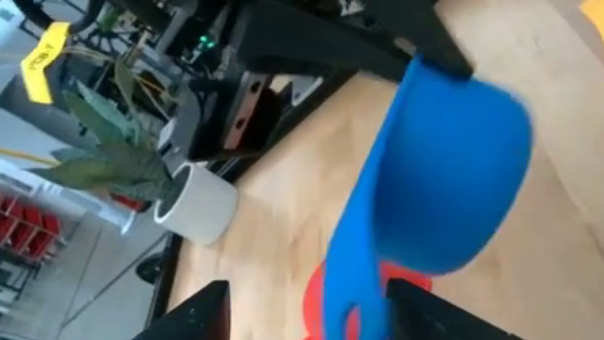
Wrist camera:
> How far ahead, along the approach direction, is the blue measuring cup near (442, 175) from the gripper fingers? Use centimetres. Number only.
3.9
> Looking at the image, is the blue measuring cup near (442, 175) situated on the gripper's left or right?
right
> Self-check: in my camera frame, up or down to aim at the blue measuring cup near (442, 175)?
up
